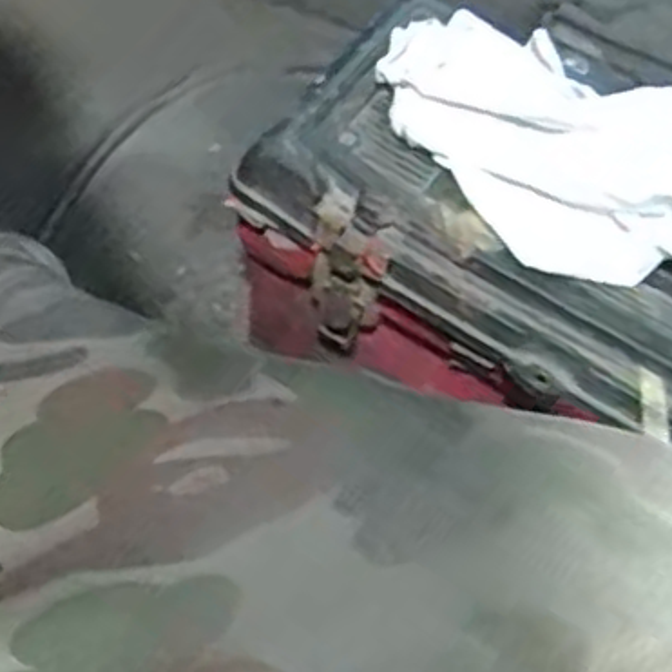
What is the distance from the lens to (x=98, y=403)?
238 millimetres

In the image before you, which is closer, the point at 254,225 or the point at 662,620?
the point at 662,620

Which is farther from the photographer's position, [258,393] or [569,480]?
[258,393]

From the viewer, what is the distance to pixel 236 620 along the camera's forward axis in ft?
0.615

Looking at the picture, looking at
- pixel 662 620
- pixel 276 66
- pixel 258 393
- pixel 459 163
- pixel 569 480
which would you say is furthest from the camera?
pixel 276 66

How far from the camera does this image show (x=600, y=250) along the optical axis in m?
0.580

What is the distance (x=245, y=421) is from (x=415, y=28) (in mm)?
468

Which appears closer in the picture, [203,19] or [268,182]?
[268,182]

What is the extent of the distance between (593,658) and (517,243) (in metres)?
0.423

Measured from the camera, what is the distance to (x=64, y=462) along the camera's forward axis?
22.6 centimetres

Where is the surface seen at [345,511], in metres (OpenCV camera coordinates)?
(0.002, 0.032, 0.202)

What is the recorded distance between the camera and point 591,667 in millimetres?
175

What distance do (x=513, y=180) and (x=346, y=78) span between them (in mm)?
122

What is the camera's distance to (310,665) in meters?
0.182

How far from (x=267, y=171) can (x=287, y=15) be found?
15.18 inches

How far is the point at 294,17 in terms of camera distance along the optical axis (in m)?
0.943

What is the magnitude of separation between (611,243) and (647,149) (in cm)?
5.7

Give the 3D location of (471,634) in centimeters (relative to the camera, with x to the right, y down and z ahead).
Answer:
(2.2, 4.9, 18.2)

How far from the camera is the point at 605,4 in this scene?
108.0 cm

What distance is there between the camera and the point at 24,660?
18.1cm

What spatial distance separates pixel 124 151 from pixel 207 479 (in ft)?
2.331

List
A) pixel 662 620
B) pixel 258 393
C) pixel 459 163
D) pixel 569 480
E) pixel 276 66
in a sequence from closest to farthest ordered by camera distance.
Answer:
1. pixel 662 620
2. pixel 569 480
3. pixel 258 393
4. pixel 459 163
5. pixel 276 66

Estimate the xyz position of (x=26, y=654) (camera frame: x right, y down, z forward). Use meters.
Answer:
(-0.051, 0.052, 0.182)
